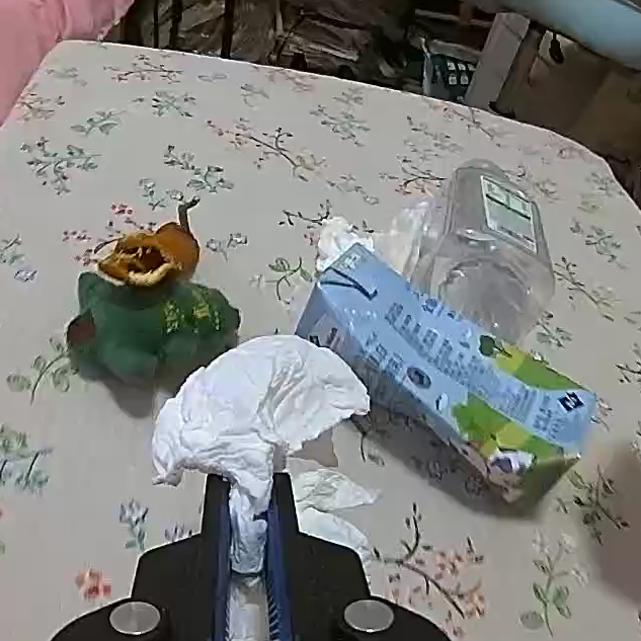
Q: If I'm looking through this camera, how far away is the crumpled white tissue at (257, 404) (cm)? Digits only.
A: 14.3
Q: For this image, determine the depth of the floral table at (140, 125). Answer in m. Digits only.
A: 0.379
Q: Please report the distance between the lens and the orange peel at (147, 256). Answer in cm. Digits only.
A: 24.0
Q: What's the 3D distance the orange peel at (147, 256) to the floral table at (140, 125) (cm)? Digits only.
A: 17.5
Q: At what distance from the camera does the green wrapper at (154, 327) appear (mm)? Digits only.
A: 229
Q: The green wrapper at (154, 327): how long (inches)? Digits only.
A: 2.6
